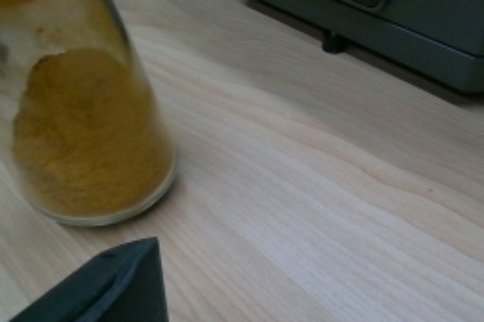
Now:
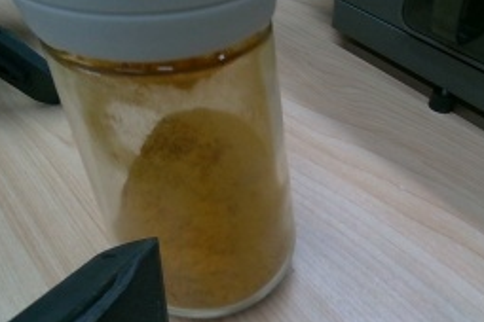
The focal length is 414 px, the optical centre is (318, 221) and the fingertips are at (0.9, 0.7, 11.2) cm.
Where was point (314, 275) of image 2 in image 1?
[200, 189]
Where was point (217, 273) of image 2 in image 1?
[102, 184]
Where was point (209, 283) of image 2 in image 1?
[95, 191]
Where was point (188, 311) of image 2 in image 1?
[81, 219]
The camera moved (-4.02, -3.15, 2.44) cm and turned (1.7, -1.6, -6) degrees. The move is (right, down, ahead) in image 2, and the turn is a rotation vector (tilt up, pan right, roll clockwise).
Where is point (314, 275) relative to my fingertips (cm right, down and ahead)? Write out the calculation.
Match in image 1: (200, 189)
Lens distortion: small
Without the rotation = (200, 189) rotated by (-1.7, 1.6, 6) degrees = (216, 190)
Parallax in x = 216 − 314 = -98 px
Pixels from centre = 216 − 318 = -102 px
Depth = (focal length × move right − pixels from centre × move ahead) ÷ parallax = (414 × (-4.02) − (-102) × 2.44) ÷ (-98) = (-1664.28 − (-248.88)) ÷ (-98) = -1415.4 ÷ (-98) = 14.4 cm
Right of the camera = (x − centre x) × depth ÷ focal length = (314 − 318) × 14.4 ÷ 414 = -0.1 cm
Down from the camera = (y − centre y) × depth ÷ focal length = (275 − 221) × 14.4 ÷ 414 = 1.9 cm
Offset = (right, down, depth) − fingertips = (-0.1, 1.9, 14.4) − (0.9, 0.7, 11.2) = (-1.0, 1.2, 3.2) cm
Would the fingertips close on that exact spot? no
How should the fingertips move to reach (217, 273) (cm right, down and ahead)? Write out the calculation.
Match in image 1: (102, 184)
Lens distortion: small
Without the rotation = (102, 184) rotated by (-1.7, 1.6, 6) degrees = (121, 175)
Parallax in y = 175 − 273 = -98 px
Pixels from centre = 175 − 221 = -46 px
Depth = (focal length × move down − pixels from centre × move ahead) ÷ parallax = (414 × (-3.15) − (-46) × 2.44) ÷ (-98) = (-1304.1 − (-112.24)) ÷ (-98) = -1191.86 ÷ (-98) = 12.2 cm
Right of the camera = (x − centre x) × depth ÷ focal length = (217 − 318) × 12.2 ÷ 414 = -3.0 cm
Down from the camera = (y − centre y) × depth ÷ focal length = (273 − 221) × 12.2 ÷ 414 = 1.5 cm
Offset = (right, down, depth) − fingertips = (-3.0, 1.5, 12.2) − (0.9, 0.7, 11.2) = (-3.9, 0.8, 1.0) cm
Would the fingertips close on that exact spot? maybe
